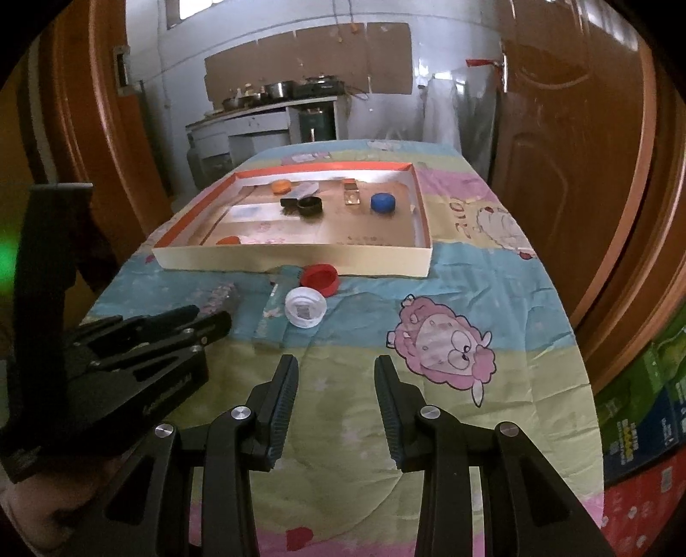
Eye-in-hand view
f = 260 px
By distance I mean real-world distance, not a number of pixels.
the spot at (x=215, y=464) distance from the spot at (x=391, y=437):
6 centimetres
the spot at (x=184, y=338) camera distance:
13 centimetres
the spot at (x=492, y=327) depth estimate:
18 centimetres
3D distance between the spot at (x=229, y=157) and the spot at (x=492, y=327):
215 centimetres
